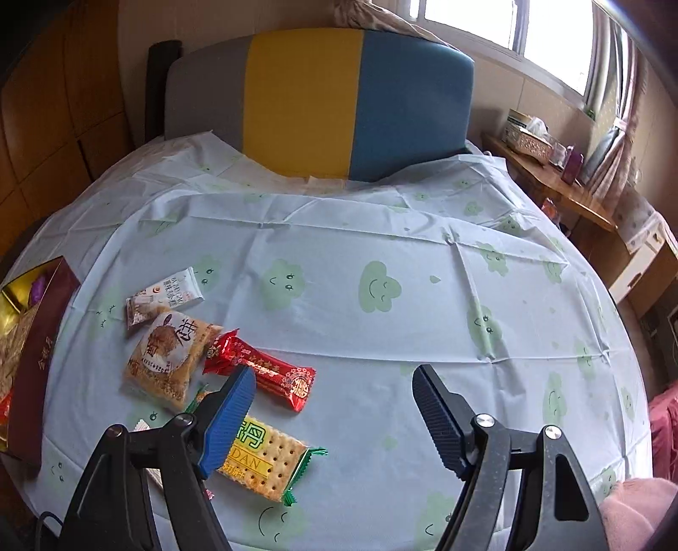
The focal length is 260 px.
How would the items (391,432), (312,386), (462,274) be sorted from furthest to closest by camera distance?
(462,274) > (312,386) > (391,432)

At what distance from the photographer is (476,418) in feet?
0.229

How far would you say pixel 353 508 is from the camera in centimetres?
13.8

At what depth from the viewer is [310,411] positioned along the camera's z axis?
0.186m

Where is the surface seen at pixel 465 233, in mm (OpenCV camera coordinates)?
(192, -91, 337)

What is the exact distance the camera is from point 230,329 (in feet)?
0.740

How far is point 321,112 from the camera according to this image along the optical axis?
0.669 metres

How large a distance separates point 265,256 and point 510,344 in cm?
28.9

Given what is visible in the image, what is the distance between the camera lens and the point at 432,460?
0.162m

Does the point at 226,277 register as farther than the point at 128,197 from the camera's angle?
No

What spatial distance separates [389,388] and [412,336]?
0.187 ft

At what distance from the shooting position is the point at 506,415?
0.182m

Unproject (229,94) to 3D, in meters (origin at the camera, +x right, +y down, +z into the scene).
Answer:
(-0.354, -0.687, 0.636)

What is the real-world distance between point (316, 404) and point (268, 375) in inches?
1.70

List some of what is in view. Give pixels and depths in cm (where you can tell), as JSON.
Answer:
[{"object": "tan pastry pack", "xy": [168, 360], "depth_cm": 17.9}, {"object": "small white pack", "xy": [165, 295], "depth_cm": 22.6}, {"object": "wooden side shelf", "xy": [551, 178]}, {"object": "red bar", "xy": [263, 369], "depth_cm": 18.9}, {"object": "green-edged cracker pack", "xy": [267, 462], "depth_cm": 14.3}]

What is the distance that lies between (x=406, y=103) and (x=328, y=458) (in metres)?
0.877

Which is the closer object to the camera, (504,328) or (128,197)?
(504,328)

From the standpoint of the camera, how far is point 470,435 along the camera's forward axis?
0.064 meters
